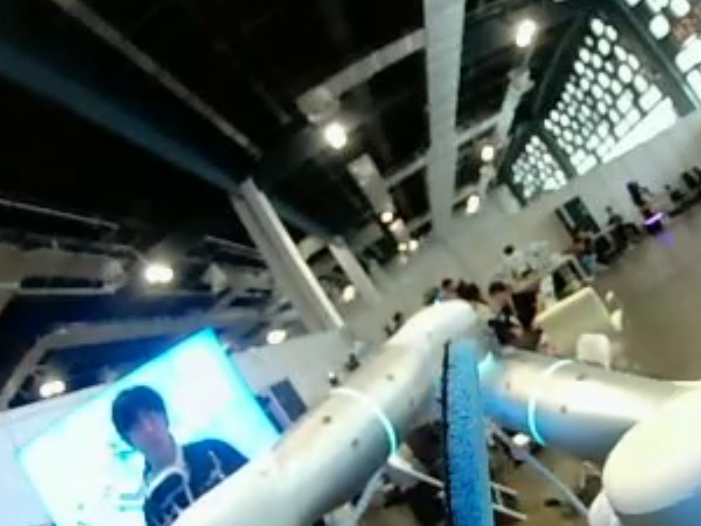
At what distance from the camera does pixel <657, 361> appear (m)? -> 3.258
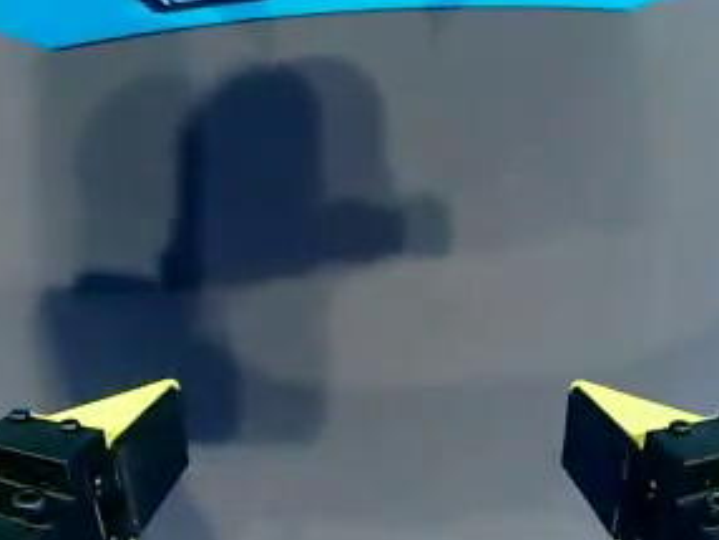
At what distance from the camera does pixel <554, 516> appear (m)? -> 0.374
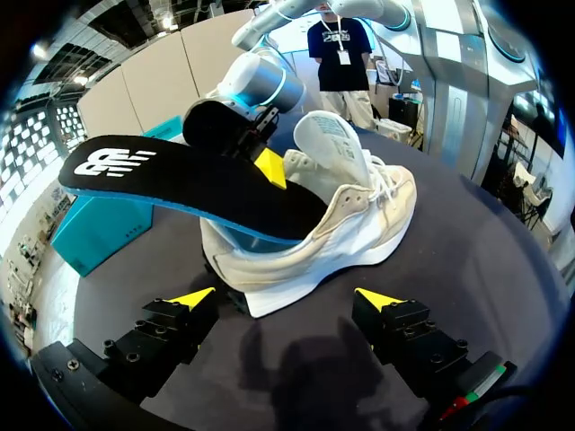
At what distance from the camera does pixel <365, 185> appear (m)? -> 0.163
